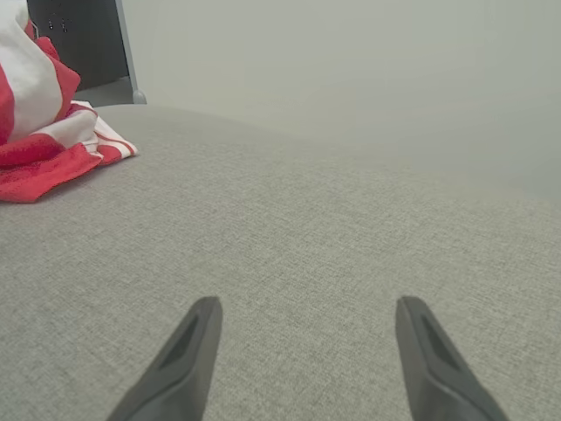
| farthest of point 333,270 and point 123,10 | point 123,10 |
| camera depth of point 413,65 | 25.4 in |
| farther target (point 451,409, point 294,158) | point 294,158 |
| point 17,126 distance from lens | 11.3 in |
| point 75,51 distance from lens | 80.2 in |
